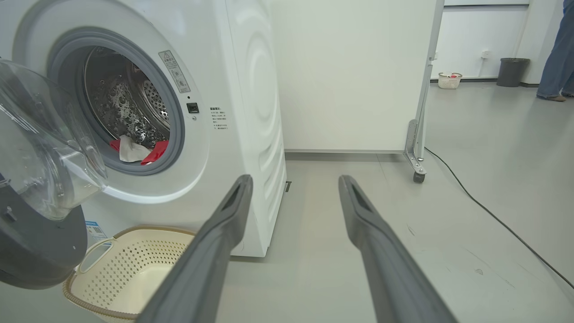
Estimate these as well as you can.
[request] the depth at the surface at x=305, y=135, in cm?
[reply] 106.9 centimetres
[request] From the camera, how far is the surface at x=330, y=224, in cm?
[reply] 78.8 centimetres
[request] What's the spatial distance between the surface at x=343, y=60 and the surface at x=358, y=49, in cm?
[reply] 6.8 centimetres
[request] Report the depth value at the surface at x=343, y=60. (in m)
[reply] 0.889 metres
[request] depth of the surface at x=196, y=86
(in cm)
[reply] 43.3 centimetres
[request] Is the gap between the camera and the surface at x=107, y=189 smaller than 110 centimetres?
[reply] yes
